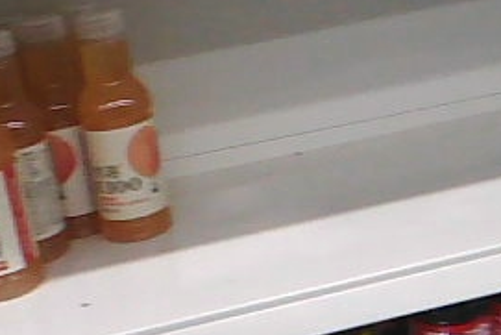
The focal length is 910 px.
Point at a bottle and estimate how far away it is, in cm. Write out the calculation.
Location: (111, 102)
Edge pixels: (95, 10), (141, 239)
Apparent span = sqrt((141 - 95)^2 + (239 - 10)^2) = 234 px
True span: about 19.8 cm
Depth = focal length * true span / apparent span = 910 * 19.8 / 234 = 77.0 cm
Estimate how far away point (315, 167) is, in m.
0.931
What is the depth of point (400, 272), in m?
0.683
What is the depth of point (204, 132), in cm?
96.6
